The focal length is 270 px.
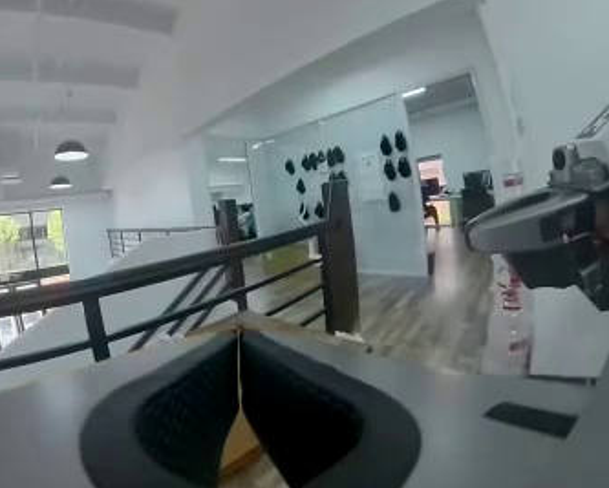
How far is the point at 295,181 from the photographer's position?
4.604m

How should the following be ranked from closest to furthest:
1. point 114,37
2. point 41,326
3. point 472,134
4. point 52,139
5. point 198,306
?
point 198,306
point 41,326
point 114,37
point 52,139
point 472,134

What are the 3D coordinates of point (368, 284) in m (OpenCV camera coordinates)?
(0.827, 0.522, 3.679)

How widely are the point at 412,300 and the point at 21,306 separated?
3158mm

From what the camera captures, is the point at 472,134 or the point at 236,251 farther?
the point at 472,134

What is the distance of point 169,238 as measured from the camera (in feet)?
8.193

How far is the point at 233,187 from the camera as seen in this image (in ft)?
15.400

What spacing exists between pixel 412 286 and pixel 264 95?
2.723 meters

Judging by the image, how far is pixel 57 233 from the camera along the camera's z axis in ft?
16.438

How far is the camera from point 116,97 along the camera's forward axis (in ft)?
12.584

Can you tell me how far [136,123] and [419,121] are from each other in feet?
20.320

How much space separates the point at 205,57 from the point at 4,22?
259.1 centimetres

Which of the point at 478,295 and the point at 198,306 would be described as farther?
the point at 478,295

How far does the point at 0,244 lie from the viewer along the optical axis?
13.073ft

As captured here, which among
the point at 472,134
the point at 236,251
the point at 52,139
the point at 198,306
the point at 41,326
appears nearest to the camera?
the point at 198,306

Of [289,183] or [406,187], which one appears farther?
[289,183]

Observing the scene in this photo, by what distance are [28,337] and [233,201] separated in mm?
2369

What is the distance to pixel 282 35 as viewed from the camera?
1857 millimetres

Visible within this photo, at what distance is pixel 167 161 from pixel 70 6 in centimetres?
253.6

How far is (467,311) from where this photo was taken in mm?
2531

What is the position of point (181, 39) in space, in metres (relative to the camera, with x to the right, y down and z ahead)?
(-1.429, -2.568, 2.621)

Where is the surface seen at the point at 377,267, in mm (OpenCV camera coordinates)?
(1048, 348, 4084)

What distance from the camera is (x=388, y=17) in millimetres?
1391
